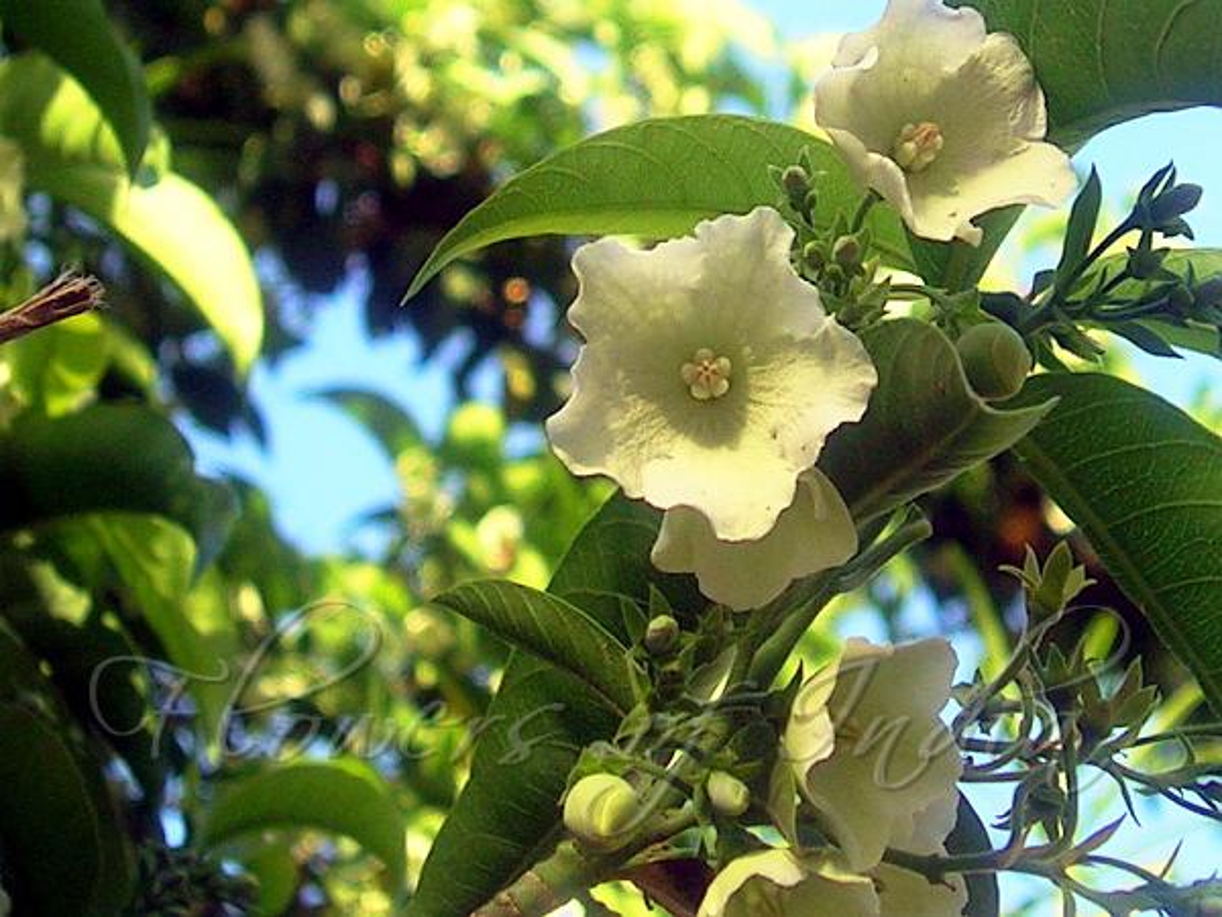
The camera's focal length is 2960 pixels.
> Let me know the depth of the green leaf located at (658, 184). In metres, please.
Approximately 0.481m
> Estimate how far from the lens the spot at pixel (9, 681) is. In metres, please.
Approximately 0.594m
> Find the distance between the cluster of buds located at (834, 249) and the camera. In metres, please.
Approximately 0.425m
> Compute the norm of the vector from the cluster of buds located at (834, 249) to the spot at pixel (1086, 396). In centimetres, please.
Approximately 5.4cm
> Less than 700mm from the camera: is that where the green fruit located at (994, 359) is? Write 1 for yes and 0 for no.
1
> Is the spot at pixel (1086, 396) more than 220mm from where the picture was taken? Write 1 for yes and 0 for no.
1
